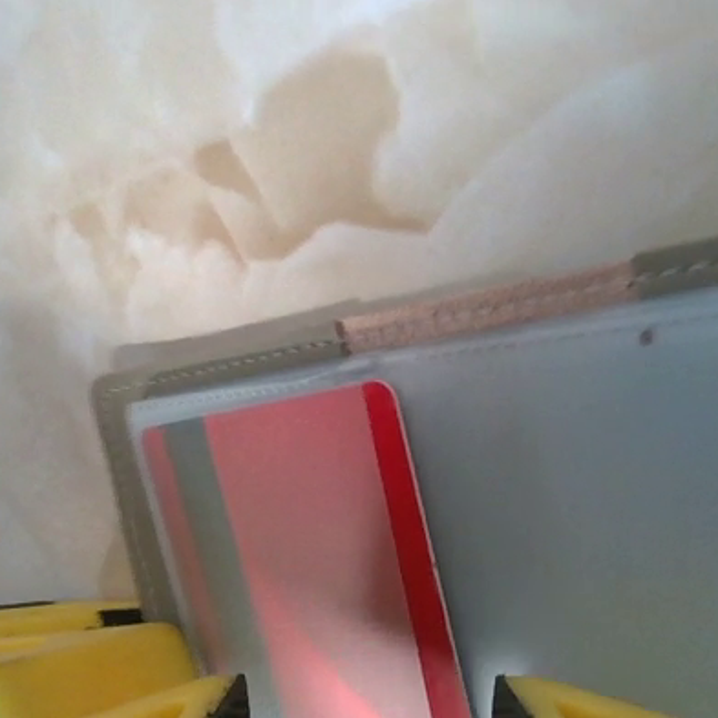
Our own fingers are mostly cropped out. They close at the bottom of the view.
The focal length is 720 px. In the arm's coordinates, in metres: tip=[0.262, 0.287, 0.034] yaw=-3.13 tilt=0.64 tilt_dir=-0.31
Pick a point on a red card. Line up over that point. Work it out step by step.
Red card: pixel (313, 580)
Spot straight below the gripper: (430, 660)
Gap right in the image ≈ -0.020 m
Gap up in the image ≈ 0.007 m
Image right, in the arm's axes = (cos(yaw), sin(yaw)) = (cos(-3.13), sin(-3.13)) = (-1.000, -0.012)
Image up, in the arm's axes = (-sin(yaw), cos(yaw)) = (0.012, -1.000)
Move = gap right · image right + gap up · image up = -0.020 · (-1.000, -0.012) + 0.007 · (0.012, -1.000) = (0.020, -0.007) m
Target = tip + move = (0.262, 0.287) + (0.020, -0.007) = (0.282, 0.280) m
Length of the move = √(0.020² + (-0.007)²) = 0.021 m
Lined up to begin with (within 0.02 m)? 0.021 ≥ 0.02, so no
